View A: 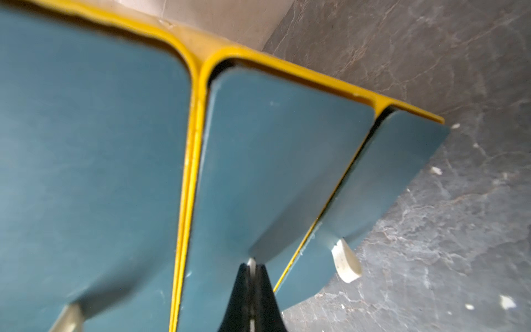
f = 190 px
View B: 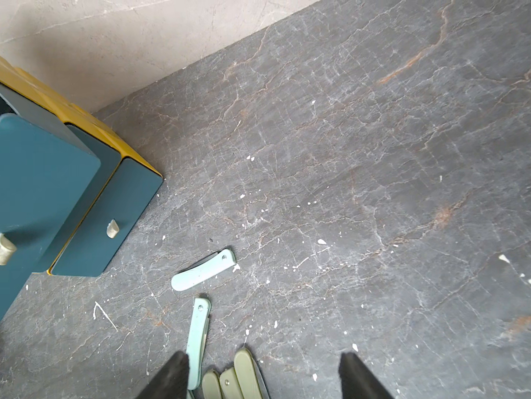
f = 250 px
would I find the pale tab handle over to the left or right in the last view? left
